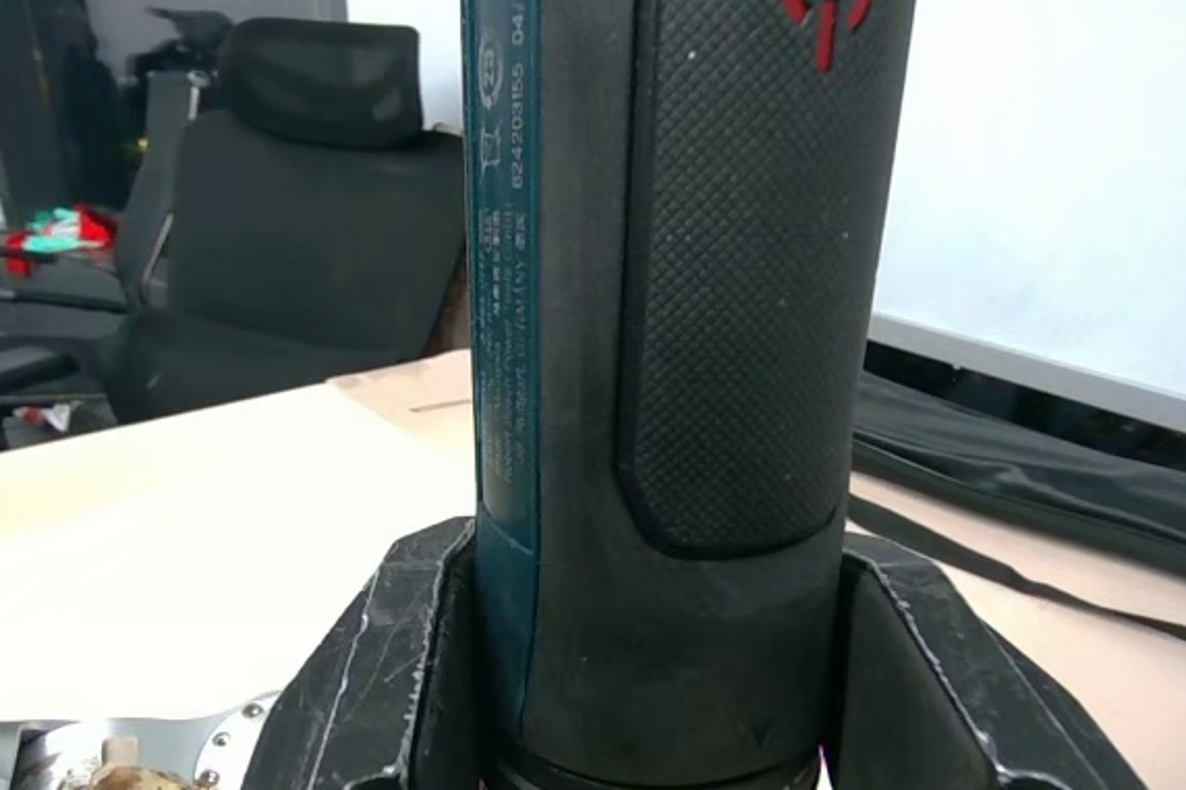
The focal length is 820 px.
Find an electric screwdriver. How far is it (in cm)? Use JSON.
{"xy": [681, 121], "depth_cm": 5.7}
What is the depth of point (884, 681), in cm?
7.1
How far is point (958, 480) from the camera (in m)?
0.55
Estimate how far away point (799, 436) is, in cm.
6.6
